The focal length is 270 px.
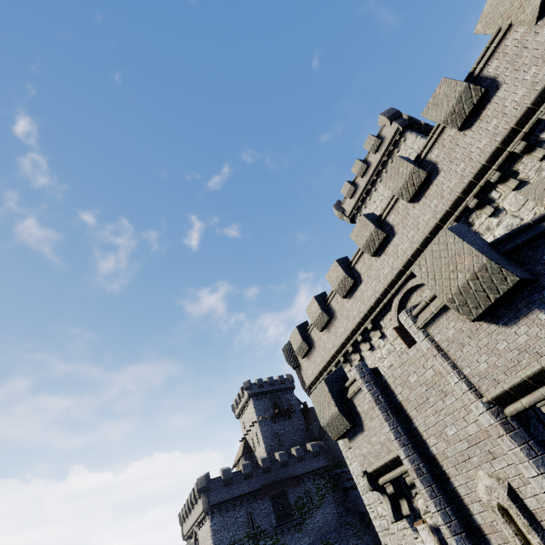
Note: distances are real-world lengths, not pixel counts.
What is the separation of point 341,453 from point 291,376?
17.7 m

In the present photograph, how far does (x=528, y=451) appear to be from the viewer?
215 inches

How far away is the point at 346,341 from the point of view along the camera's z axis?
15312 millimetres

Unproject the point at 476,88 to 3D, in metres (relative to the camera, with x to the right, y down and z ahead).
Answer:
(7.09, -6.38, 9.48)

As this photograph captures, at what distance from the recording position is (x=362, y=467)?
930 centimetres

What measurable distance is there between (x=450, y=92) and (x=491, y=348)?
9.46 meters

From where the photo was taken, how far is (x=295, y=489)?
40500 millimetres

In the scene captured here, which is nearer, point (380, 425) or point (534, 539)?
point (534, 539)

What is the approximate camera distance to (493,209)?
30.8ft

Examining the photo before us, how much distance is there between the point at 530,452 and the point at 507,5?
12.8 meters

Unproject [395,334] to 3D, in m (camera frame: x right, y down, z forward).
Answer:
(5.81, 2.91, 12.86)

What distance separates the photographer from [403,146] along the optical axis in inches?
1001

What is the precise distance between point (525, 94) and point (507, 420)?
31.5 ft

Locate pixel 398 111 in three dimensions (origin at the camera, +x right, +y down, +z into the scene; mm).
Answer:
(11941, -15260, 25906)

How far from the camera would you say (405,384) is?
846cm

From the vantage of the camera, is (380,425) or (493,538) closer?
(493,538)

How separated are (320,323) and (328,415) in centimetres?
703

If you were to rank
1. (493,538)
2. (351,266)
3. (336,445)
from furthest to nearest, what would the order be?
(336,445)
(351,266)
(493,538)

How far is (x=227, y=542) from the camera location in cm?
3375

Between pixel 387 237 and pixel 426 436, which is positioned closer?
pixel 426 436

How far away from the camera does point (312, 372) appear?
18016mm

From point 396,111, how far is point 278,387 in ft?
171

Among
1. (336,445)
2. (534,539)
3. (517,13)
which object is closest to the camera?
(534,539)
